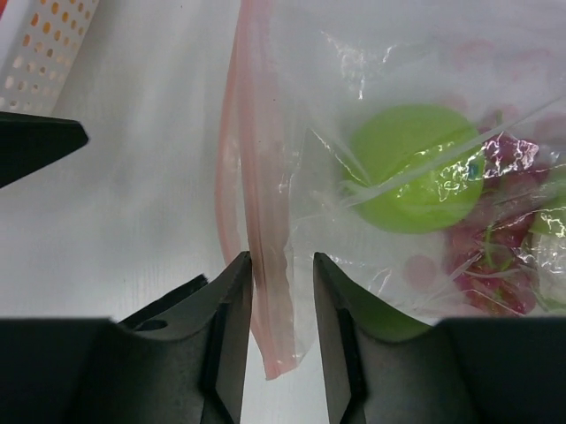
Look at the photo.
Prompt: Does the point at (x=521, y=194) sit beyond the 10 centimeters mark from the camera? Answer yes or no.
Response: Yes

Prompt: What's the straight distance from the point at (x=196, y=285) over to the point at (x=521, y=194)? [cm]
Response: 22.8 centimeters

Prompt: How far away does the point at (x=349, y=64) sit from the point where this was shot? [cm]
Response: 24.7 centimeters

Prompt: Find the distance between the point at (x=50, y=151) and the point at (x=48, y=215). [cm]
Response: 12.1 centimeters

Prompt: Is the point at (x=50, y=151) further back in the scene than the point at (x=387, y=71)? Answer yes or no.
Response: No

